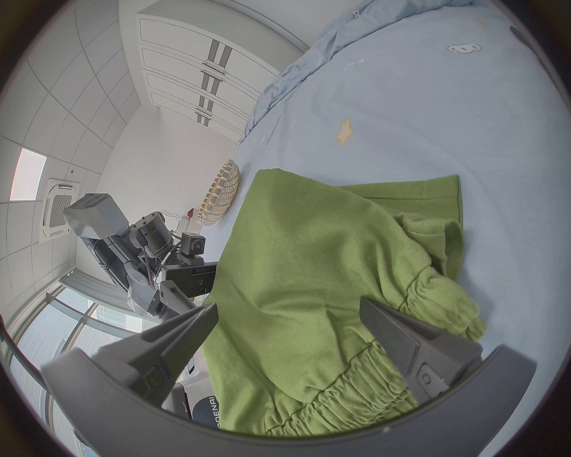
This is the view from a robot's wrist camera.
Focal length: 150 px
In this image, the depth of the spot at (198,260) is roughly 21.8cm.
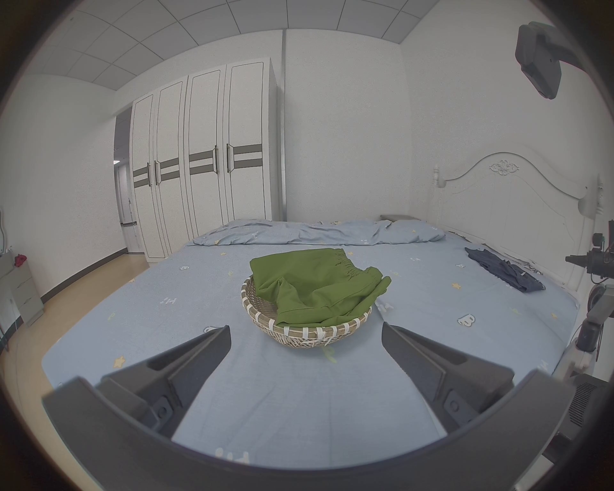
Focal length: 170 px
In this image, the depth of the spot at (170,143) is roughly 111.0cm.
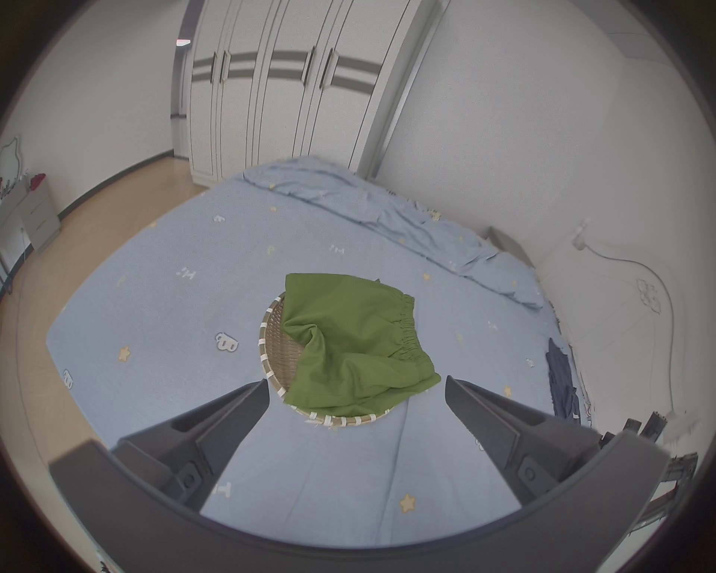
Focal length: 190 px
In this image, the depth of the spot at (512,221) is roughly 143.8cm.
